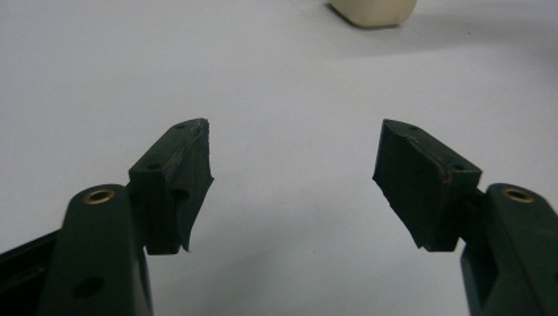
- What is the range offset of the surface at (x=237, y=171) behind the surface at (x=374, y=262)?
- The gap is 0.9 inches.
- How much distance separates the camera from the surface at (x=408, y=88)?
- 9.6 inches from the camera.
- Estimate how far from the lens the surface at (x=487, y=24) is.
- 14.9 inches from the camera.
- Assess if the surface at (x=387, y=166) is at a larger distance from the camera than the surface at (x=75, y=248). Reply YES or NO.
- YES
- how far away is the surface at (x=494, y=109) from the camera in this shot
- The camera is 9.5 inches from the surface at (x=494, y=109).
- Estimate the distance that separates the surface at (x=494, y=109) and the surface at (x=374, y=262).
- My estimate is 7.7 inches.
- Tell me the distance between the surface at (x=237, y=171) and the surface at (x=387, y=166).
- I get 3.3 inches.
